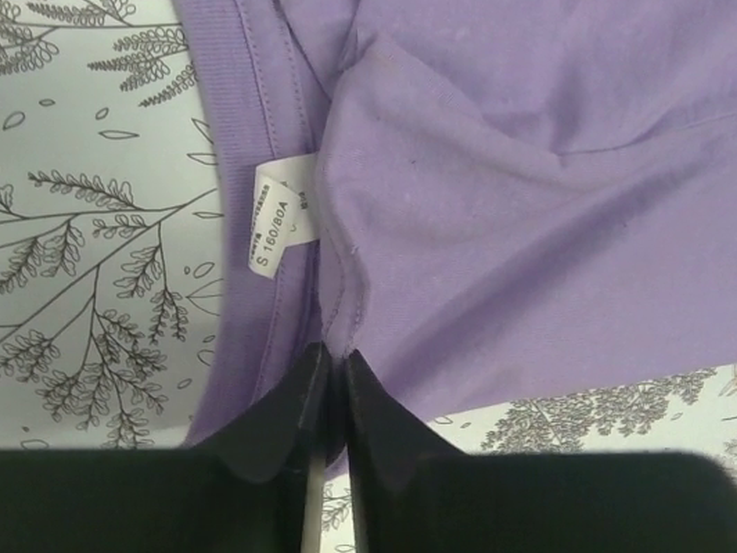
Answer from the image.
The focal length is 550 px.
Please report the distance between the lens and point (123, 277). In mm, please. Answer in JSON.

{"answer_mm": 147}

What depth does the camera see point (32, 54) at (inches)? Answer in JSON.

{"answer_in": 4.9}

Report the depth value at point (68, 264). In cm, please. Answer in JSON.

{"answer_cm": 14.0}

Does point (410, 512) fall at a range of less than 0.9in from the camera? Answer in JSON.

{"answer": false}

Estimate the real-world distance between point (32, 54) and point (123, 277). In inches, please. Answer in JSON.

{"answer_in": 2.3}

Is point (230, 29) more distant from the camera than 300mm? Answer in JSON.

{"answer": false}

